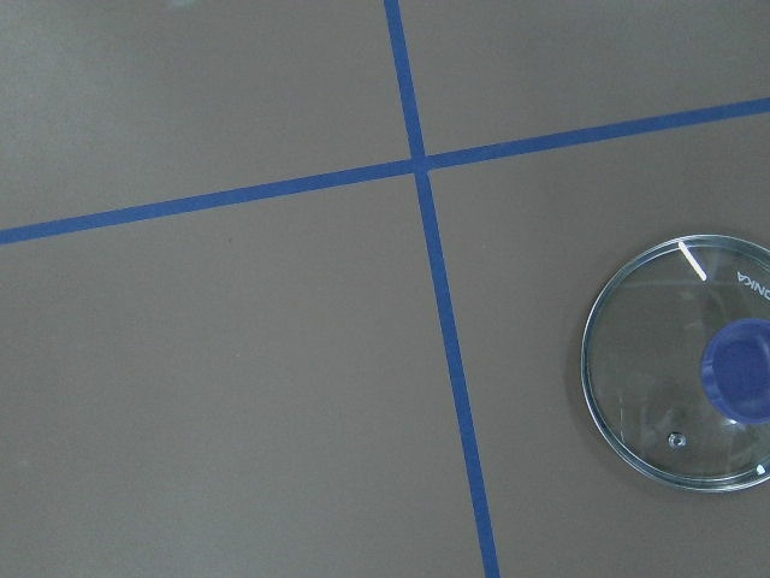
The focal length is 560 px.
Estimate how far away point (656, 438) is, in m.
0.38
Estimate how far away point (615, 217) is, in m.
0.39
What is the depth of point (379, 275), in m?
0.39
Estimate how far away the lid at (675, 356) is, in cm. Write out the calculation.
Physical size: about 16.8 cm
Opposite edges: (675, 239), (675, 484)
Size in pixels = 484 - 239 = 245 px
Distance = focal length * physical size / size in pixels = 560 * 16.8 / 245 = 38.4 cm
